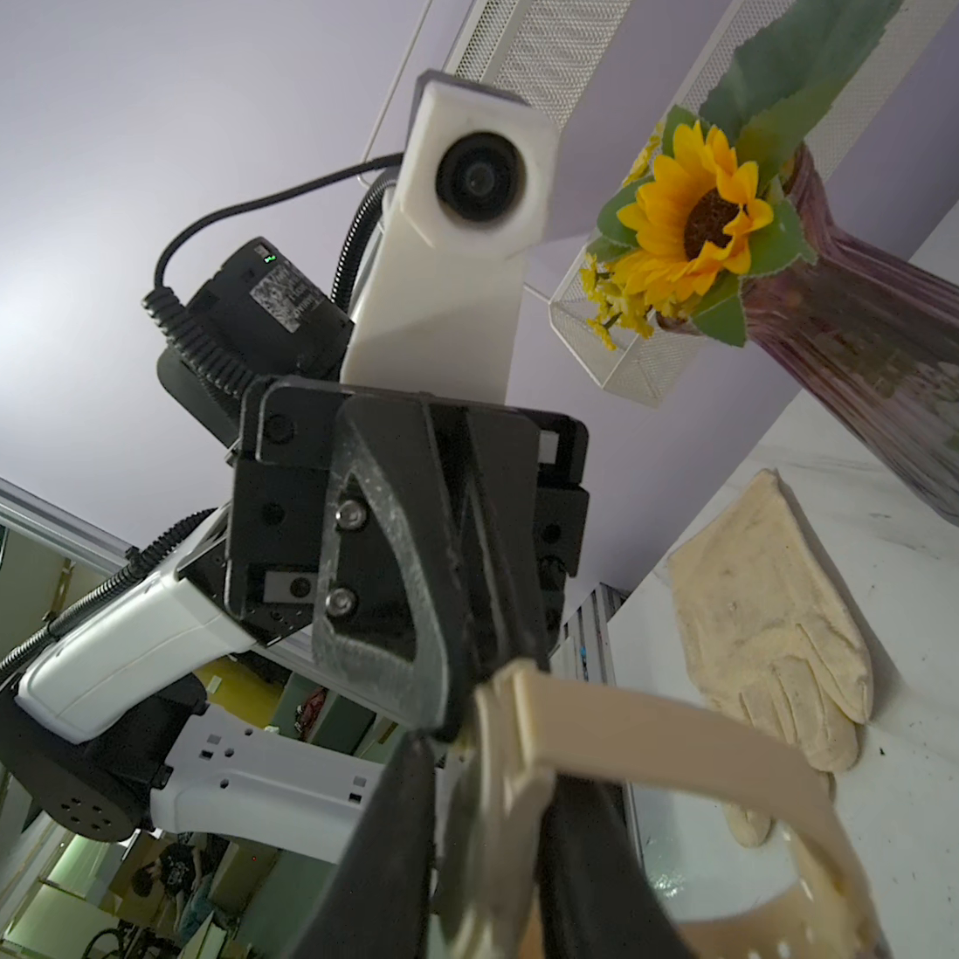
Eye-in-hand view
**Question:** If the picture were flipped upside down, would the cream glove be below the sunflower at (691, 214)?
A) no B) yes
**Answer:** A) no

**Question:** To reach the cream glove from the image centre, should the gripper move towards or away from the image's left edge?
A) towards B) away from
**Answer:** B) away from

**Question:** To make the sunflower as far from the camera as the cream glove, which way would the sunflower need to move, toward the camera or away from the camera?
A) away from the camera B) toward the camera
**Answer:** A) away from the camera

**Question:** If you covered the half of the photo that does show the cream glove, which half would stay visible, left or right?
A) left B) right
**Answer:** A) left

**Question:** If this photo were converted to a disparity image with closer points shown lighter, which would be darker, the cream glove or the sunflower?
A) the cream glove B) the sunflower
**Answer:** A) the cream glove

